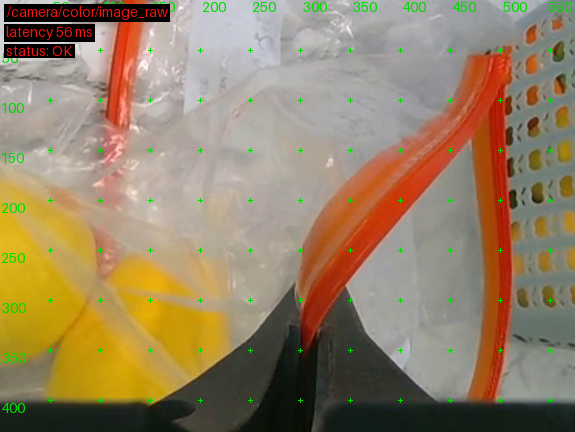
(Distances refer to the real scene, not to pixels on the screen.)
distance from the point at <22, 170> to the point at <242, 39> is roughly 14.9 centimetres
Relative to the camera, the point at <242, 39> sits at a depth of 37.3 centimetres.
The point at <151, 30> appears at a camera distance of 34.7 centimetres.
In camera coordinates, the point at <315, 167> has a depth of 38.4 centimetres.
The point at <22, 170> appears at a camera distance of 30.6 centimetres.
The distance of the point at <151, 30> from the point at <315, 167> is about 12.4 centimetres.
